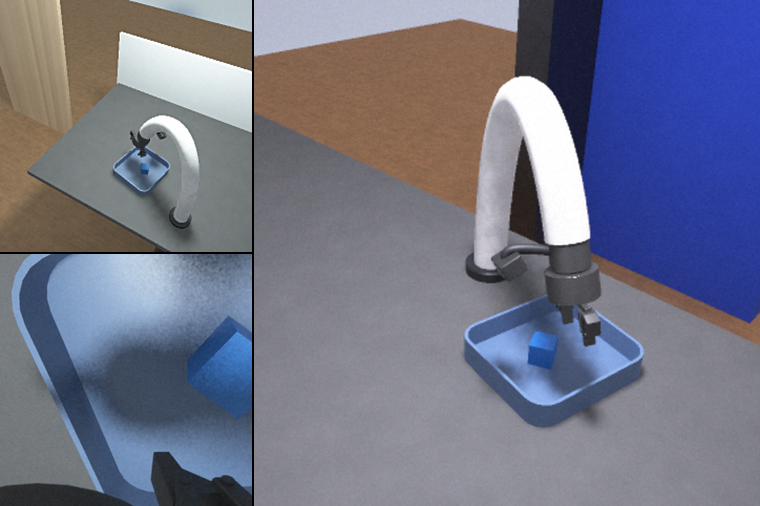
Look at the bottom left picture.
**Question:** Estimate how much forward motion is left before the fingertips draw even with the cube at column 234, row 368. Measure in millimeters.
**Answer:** About 42 millimeters, forward only.

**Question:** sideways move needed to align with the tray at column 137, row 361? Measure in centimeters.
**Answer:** Roughly 4.7 centimeters to the right.

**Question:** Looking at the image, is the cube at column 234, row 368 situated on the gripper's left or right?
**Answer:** For the cube at column 234, row 368, it's right.

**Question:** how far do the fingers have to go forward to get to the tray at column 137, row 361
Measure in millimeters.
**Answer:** 95 millimeters or so.

